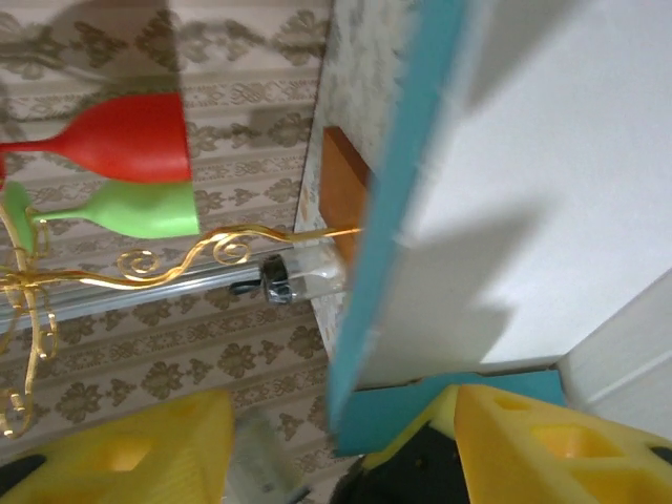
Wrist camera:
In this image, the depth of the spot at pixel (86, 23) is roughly 37.0 cm.
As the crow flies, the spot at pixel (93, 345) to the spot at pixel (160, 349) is 11.6 cm.
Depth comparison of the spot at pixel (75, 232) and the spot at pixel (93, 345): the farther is the spot at pixel (93, 345).
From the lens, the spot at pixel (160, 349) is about 76.4 cm away.
